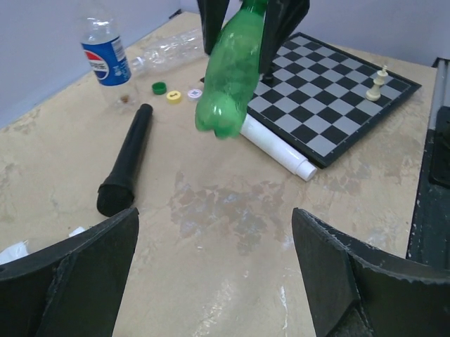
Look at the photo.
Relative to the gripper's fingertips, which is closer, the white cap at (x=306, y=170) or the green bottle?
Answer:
the green bottle
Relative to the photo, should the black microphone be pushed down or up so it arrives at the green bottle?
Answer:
up
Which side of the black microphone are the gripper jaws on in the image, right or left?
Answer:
right
